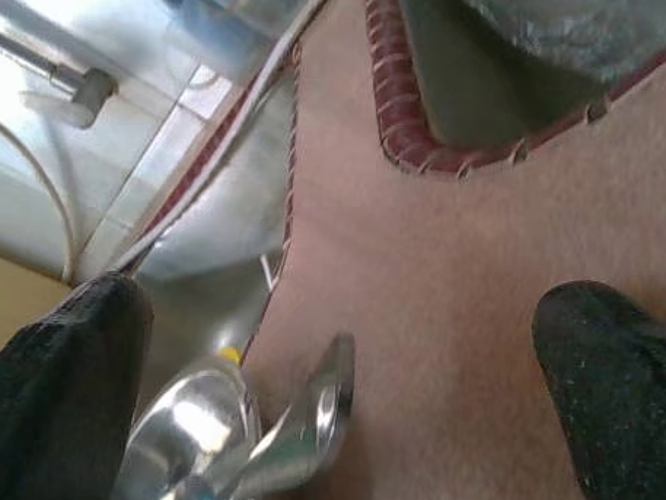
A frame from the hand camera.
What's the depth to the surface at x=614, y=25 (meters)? 0.341 meters.
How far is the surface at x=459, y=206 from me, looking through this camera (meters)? 0.162 meters.
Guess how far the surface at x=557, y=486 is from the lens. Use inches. 3.9 inches.
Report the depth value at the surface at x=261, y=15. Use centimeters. 42.4 centimeters.
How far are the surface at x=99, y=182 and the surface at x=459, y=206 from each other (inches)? 23.3 inches.
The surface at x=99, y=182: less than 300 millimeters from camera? No.
